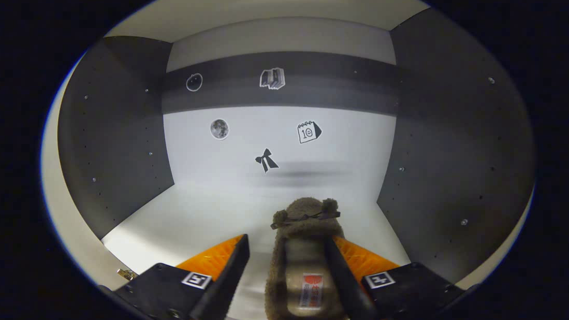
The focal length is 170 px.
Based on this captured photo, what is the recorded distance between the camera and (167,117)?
0.986 ft

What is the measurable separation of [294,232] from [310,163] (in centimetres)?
18.3

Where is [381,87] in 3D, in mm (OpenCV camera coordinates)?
(174, -153, 236)

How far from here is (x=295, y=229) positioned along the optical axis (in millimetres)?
133

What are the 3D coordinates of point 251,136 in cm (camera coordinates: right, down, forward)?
(-6.0, -4.9, 29.5)

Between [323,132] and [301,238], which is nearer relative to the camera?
[301,238]

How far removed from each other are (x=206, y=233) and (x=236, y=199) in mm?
119

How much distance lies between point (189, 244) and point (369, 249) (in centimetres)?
27.5

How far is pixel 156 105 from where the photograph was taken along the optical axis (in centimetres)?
27.0

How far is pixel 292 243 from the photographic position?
12.1cm

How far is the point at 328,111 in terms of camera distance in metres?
0.27

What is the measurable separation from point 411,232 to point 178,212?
0.41 m

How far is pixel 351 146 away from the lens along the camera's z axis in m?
0.28

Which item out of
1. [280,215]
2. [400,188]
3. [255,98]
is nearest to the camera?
[280,215]

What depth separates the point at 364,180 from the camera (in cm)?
29.6

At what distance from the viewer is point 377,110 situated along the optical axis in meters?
0.25

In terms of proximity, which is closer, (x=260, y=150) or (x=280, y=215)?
(x=280, y=215)
